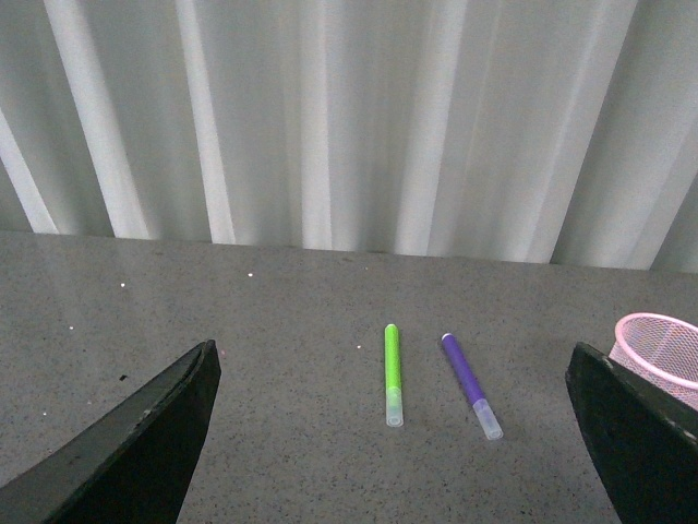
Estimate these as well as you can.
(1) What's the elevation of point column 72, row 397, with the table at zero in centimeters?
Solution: 0.0 cm
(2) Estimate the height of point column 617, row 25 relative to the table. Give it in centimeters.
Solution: 32.4 cm
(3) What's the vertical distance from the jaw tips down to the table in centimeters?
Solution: 26.1 cm
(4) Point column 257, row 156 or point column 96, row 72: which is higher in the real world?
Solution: Point column 96, row 72
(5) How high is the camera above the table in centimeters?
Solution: 33.1 cm
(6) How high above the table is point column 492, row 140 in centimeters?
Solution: 17.7 cm
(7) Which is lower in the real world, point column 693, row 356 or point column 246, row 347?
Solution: Point column 246, row 347
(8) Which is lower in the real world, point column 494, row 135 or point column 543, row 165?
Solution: Point column 543, row 165
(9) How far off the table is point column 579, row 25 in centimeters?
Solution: 32.2 cm
